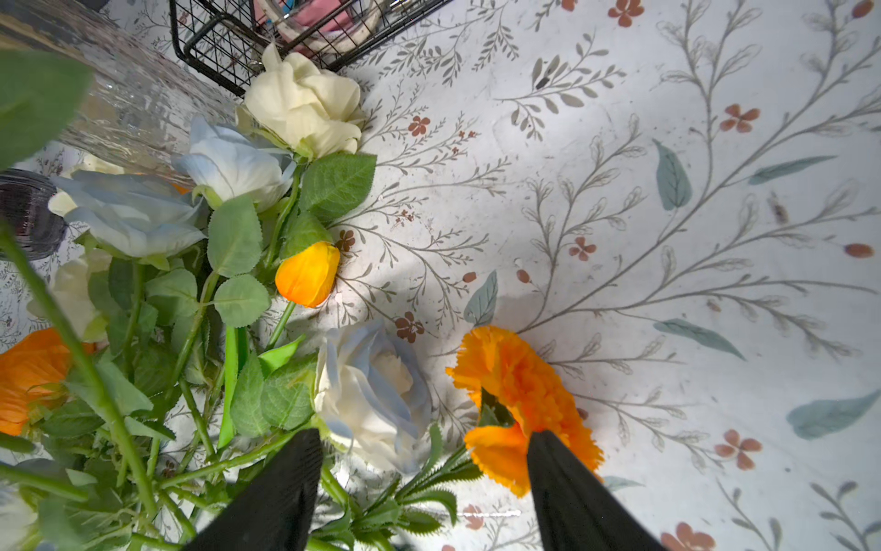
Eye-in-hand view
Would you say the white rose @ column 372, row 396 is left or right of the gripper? left
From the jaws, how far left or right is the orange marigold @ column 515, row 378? right: 0.038 metres
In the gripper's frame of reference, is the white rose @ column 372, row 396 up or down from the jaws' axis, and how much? down: 0.031 metres
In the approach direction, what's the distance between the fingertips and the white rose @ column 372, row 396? about 0.047 metres
